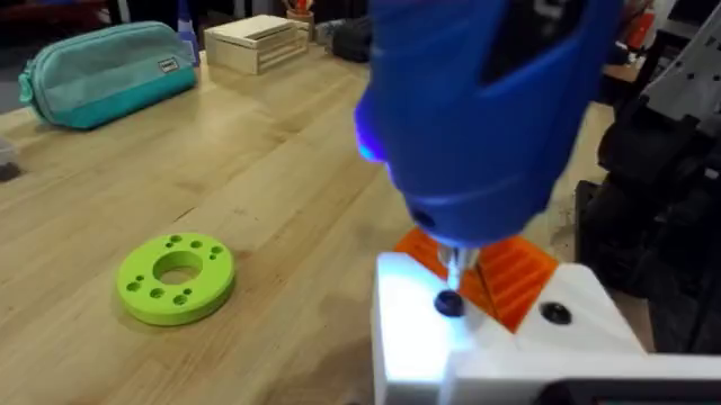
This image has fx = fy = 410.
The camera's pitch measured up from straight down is 54 degrees.
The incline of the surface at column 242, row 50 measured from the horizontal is 90 degrees.
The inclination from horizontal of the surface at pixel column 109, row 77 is 62 degrees.
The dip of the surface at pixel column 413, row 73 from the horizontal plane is 87 degrees.
